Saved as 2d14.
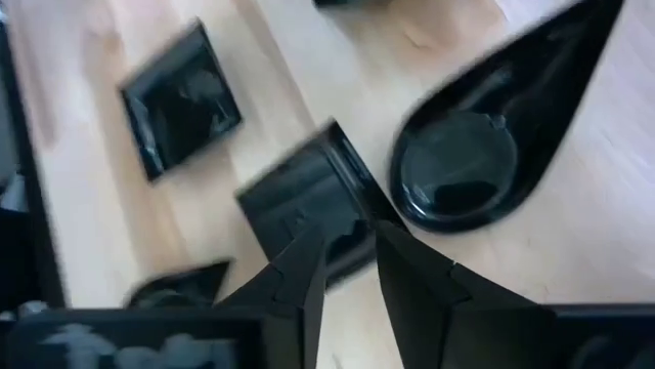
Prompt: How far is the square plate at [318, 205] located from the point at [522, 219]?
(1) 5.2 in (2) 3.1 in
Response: 2

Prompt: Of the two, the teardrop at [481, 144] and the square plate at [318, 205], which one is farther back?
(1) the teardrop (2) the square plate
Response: 2

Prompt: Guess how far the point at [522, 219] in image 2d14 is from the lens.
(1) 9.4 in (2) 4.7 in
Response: 2

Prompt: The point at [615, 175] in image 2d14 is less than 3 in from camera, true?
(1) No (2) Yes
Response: 1

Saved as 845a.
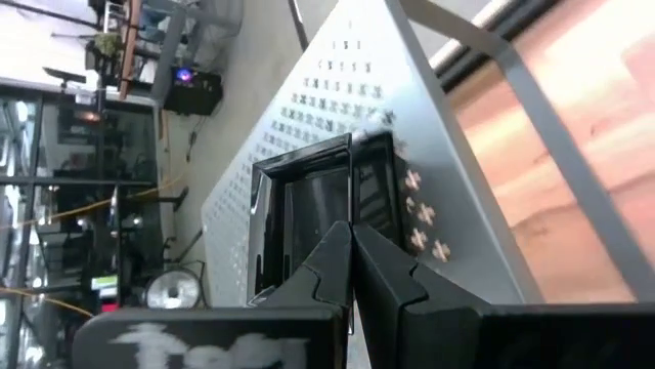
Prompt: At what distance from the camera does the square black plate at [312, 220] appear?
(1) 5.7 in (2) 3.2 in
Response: 1

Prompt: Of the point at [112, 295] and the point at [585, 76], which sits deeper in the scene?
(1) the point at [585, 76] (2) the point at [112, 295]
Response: 2

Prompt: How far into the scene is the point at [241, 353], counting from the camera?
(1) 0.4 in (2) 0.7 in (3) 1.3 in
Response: 3

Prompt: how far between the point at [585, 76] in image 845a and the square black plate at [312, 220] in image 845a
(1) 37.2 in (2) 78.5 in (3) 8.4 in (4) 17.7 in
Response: 3

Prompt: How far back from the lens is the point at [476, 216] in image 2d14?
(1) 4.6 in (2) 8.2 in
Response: 1

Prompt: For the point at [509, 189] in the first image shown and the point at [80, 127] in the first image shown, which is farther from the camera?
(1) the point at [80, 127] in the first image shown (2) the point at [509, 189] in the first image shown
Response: 1

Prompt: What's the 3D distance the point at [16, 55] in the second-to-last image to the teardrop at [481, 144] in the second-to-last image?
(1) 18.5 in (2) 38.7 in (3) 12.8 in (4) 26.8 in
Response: 3

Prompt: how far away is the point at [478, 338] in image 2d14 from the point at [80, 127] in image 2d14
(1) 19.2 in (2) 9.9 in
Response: 2

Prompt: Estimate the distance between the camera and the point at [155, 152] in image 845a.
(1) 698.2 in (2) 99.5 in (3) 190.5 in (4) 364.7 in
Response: 3

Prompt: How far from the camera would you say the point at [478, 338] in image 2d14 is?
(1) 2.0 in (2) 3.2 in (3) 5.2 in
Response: 1

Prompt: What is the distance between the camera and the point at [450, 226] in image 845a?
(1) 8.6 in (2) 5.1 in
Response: 2

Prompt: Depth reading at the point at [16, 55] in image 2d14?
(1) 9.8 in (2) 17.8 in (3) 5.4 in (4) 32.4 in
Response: 1

